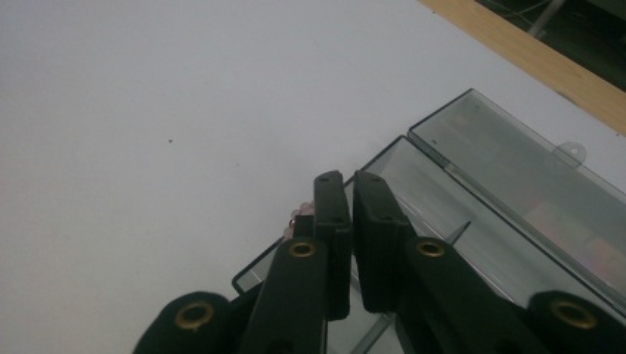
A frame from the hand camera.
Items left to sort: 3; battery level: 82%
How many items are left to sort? There are 3 items left to sort.
Please report the distance between the lens and the spot at pixel 601,260. 8.3 inches
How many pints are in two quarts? There are four pints in two quarts.
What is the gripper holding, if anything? Nothing clearly visible between its jaws
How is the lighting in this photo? Rather dim and greyish
What distance is the box at 443,214 from the camera at? 8.3 inches
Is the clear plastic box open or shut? The clear plastic box is open, with its lid folded back.
Please tell me whether the spot at pixel 238,193 or the spot at pixel 318,73 is farther from the camera. the spot at pixel 318,73
Order the spot at pixel 222,188 and the spot at pixel 281,331 by distance to the camera: which is closest? the spot at pixel 281,331
